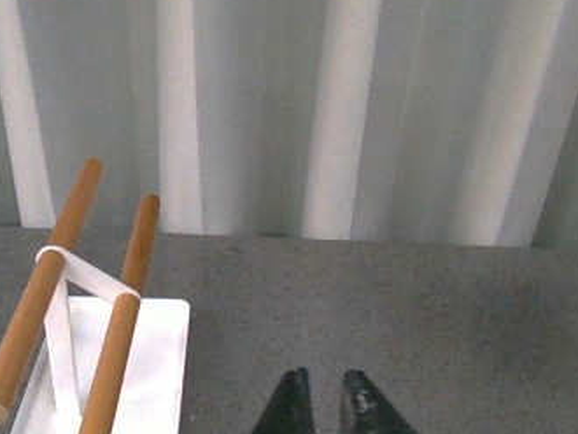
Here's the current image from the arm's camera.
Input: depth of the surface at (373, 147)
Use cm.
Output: approx. 65.3 cm
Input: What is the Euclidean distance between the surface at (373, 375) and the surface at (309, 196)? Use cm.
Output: approx. 21.7 cm
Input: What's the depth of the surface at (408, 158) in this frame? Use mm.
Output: approx. 691 mm
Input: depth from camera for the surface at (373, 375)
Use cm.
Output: approx. 52.4 cm
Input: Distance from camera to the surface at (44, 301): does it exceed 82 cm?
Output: no
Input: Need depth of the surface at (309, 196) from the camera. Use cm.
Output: approx. 68.5 cm
